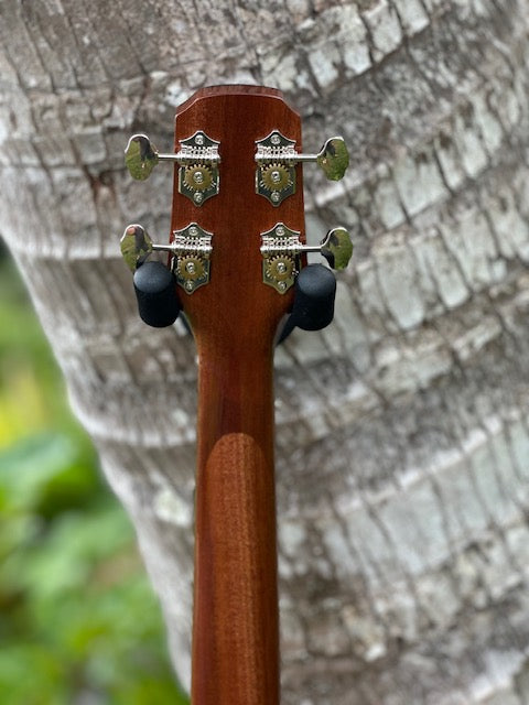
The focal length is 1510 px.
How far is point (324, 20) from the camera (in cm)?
72.8
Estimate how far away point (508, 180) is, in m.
0.795
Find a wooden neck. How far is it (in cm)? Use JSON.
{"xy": [235, 532], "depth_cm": 73.0}
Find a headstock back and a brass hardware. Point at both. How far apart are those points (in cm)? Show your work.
Headstock back: pixel (235, 214), depth ≈ 70.5 cm
Brass hardware: pixel (187, 161), depth ≈ 69.7 cm
Gap across the image ≈ 3.2 cm
Depth gap = 70.5 - 69.7 = 0.8 cm
Straight-line distance = √(gap across the image² + depth gap²) = √(3.2² + 0.8²) = 3.3 cm
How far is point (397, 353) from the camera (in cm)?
79.7
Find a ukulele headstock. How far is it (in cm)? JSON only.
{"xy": [231, 216], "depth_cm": 70.5}
